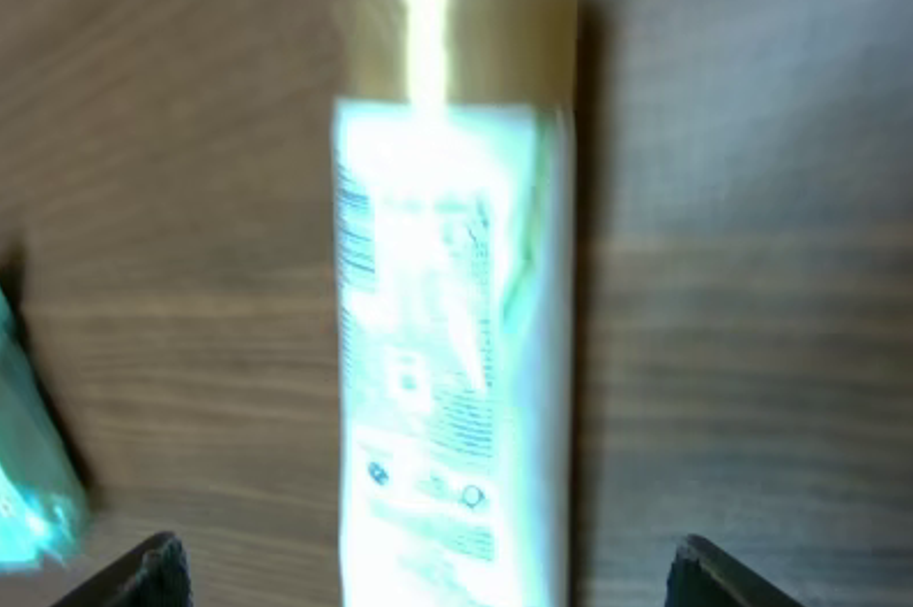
Q: How far must the arm move sideways so the gripper is aligned with the teal packet near (3, 488)?
A: left: 150mm
Q: Is 40mm more than the distance from the fingertips to the tube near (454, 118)? Answer yes or no.
A: no
Q: Measured only along the gripper's pointing direction, how far away from the fingertips is the teal packet near (3, 488)?
A: 139mm
